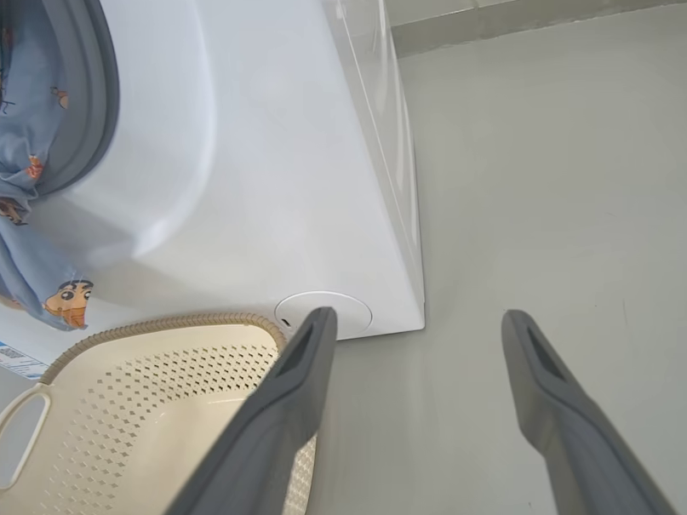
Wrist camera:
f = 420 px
Can you tell if the basket @ (x=142, y=422) is closer to the camera than the washing machine @ (x=253, y=159)? No.
Relative to the camera, is the floor @ (x=671, y=159) farther off than the spot at pixel (x=292, y=431)? Yes.
Check if the spot at pixel (x=681, y=172) is closer to camera than the spot at pixel (x=504, y=87). Yes.
Is the spot at pixel (x=197, y=349) set back farther from the camera than the spot at pixel (x=110, y=208)? Yes.
How much distance separates the camera from the spot at pixel (x=54, y=511)? Roughly 44.9 cm.
Report the depth value at the spot at pixel (x=63, y=386). Roughly 48.2 cm.
